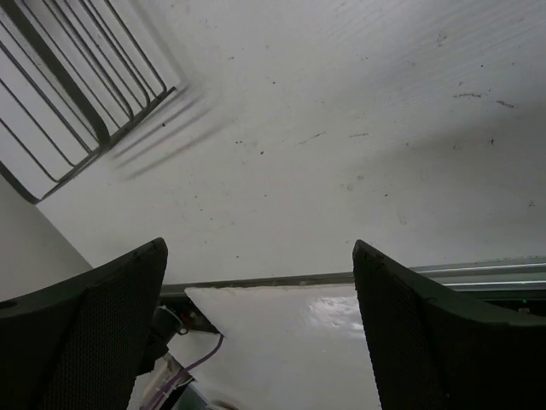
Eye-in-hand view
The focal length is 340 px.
**Question:** What depth does the camera see point <114, 309> at?
**Answer:** 101 mm

**Question:** Is point <484, 304> located more distant from the camera compared to point <390, 206>?
**Answer:** no

**Question:** Please give distance of point <279, 14> from point <390, 206>.
**Answer:** 177 mm

**Question:** How far does point <101, 189> lie from the point of view of this shot?
**Answer:** 544 mm

**Question:** Does point <85, 377> appear closer to the camera than point <279, 14> in this picture?
**Answer:** yes

